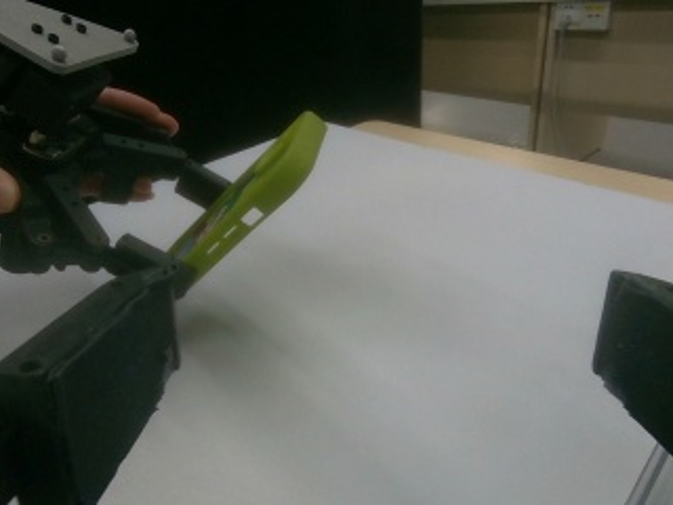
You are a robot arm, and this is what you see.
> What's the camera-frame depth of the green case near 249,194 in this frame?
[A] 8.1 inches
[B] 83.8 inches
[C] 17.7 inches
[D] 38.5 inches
A
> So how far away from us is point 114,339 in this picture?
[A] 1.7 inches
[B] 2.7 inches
B
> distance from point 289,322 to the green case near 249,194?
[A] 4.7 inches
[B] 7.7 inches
A
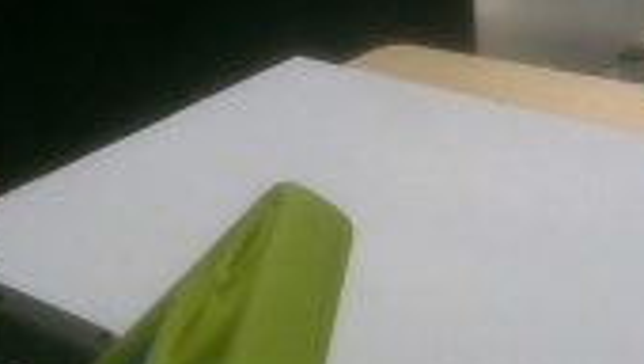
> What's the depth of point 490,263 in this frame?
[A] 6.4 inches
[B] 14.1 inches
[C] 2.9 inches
B
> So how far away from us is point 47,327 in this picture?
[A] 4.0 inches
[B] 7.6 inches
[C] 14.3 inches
B
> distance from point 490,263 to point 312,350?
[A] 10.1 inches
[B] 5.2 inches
A
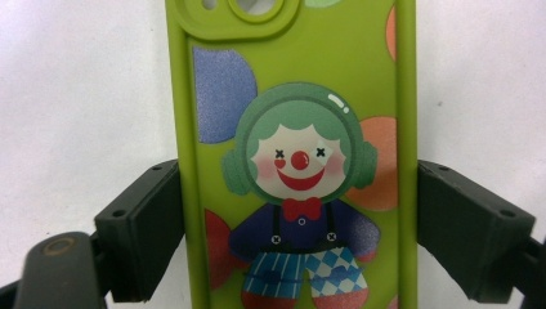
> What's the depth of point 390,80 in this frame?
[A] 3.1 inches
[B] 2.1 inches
A
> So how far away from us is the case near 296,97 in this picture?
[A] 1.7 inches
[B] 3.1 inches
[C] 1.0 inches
B
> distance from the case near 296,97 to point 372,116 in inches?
0.9 inches
